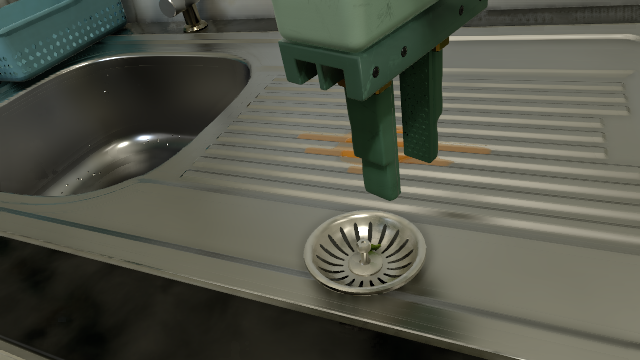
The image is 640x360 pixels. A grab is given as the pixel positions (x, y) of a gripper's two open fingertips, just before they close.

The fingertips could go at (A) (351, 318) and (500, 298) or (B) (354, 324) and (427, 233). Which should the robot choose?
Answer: B

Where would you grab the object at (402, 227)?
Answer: [[301, 270], [431, 254]]

